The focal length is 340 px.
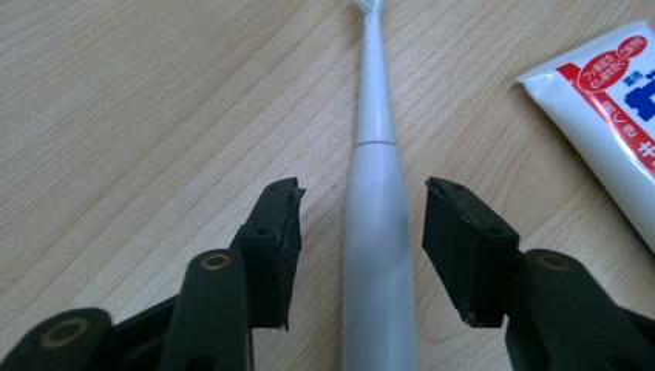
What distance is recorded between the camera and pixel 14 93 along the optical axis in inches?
5.64

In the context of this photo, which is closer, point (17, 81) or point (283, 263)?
point (283, 263)

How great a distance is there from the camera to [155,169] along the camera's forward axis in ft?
0.454

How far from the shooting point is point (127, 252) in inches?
5.22

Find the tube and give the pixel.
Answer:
[610, 132]

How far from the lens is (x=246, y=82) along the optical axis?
0.145 m

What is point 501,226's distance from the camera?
0.073 metres

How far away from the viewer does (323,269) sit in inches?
5.21

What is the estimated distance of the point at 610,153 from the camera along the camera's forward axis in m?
0.122

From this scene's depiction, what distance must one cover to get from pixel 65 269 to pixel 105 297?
20 mm

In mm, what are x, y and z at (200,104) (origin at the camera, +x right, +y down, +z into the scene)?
(-55, -35, 143)

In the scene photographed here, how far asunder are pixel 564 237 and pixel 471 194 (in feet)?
0.257

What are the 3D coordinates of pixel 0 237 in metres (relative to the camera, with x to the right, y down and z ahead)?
(-0.130, 0.021, 0.133)

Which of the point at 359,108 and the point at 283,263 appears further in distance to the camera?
the point at 359,108

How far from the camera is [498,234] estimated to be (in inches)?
2.77

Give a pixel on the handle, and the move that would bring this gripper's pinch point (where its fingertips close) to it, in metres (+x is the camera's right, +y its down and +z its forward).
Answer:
[376, 232], offset (0.005, 0.006, -0.015)

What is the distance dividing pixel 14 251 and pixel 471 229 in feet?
0.549
